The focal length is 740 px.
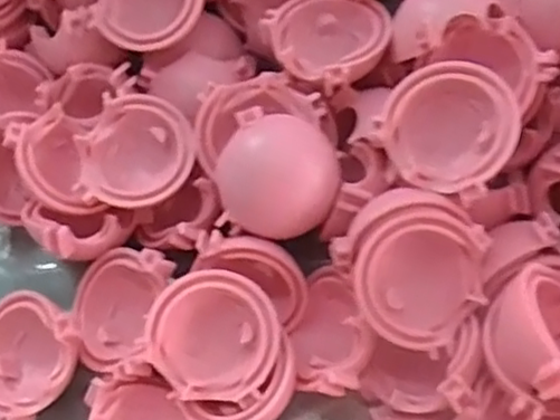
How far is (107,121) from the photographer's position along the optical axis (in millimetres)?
192

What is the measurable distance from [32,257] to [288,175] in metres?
0.081

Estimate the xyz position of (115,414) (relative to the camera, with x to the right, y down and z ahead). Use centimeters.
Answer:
(-3.9, 4.9, 17.6)

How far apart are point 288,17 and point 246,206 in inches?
2.07

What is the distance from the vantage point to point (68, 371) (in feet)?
0.586

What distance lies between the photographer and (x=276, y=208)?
17.3cm

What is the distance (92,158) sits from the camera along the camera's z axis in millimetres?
190

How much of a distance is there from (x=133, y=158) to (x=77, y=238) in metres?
0.026

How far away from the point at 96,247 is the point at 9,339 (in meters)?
0.033

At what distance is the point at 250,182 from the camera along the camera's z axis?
174 mm

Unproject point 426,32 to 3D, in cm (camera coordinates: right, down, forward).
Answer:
(3.4, -4.1, 17.2)

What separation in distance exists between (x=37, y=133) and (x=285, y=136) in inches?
2.62

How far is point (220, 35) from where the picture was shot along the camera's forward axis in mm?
206

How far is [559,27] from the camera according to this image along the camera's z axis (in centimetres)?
18.1

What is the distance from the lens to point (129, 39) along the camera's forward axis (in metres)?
0.191

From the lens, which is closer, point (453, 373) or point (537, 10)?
point (453, 373)

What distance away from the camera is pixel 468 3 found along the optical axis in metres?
0.176

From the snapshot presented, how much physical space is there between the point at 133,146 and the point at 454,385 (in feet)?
0.329

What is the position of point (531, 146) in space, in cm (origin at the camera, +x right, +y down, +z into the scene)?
(6.2, -1.5, 18.1)
